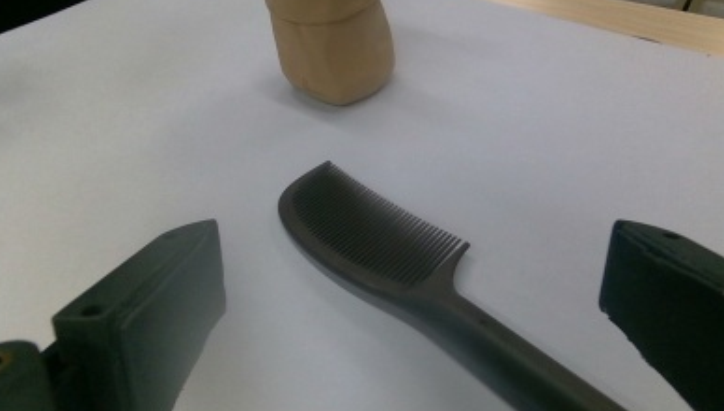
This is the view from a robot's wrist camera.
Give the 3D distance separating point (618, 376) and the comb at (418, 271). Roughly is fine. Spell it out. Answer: nine centimetres
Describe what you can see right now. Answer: A dark comb with a handle lies on a white surface between my two gripper fingers, with a brown object standing behind it.
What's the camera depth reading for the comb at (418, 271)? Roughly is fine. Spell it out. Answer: nineteen centimetres
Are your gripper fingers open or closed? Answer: Open, spread apart
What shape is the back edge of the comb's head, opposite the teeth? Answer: It is a smooth, rounded curve.
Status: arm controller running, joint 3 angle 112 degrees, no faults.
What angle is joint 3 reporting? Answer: Joint 3 is reporting 112 degrees.
